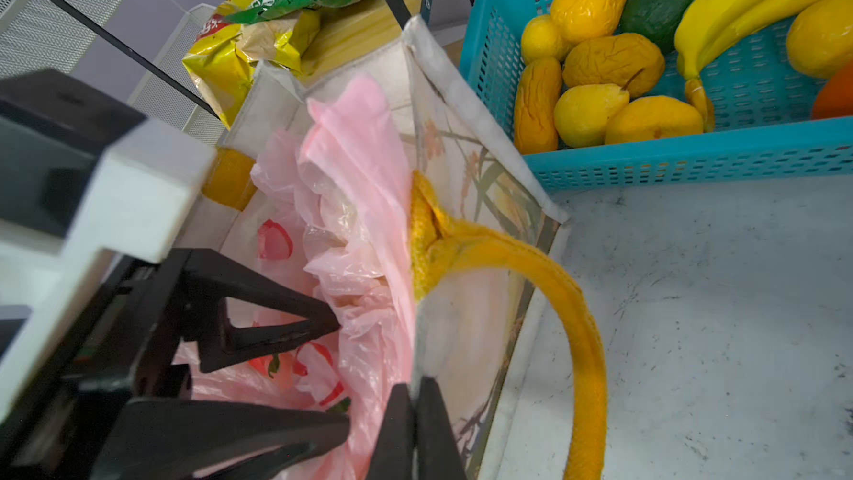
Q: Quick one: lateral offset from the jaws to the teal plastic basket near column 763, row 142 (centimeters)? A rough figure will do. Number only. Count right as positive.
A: +20
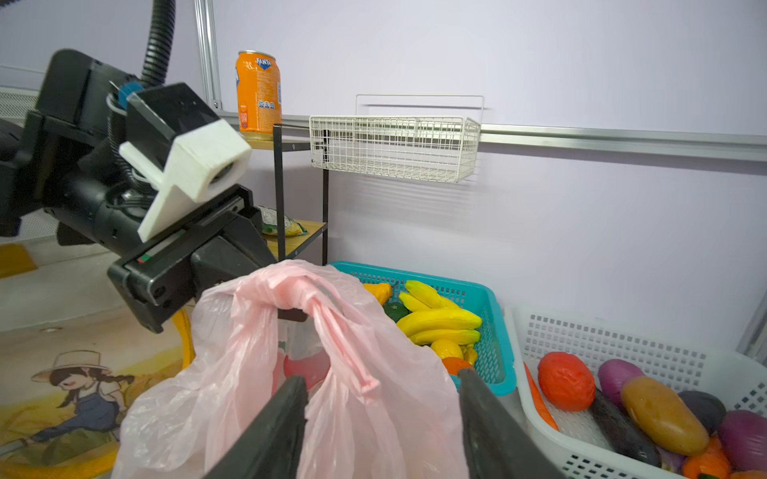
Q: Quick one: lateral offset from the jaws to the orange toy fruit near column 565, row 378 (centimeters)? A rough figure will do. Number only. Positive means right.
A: +28
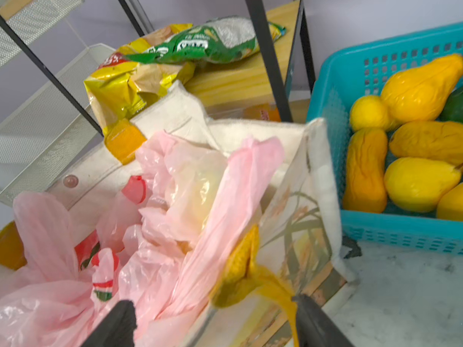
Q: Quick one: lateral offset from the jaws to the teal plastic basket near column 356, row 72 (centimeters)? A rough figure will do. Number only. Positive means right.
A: +21
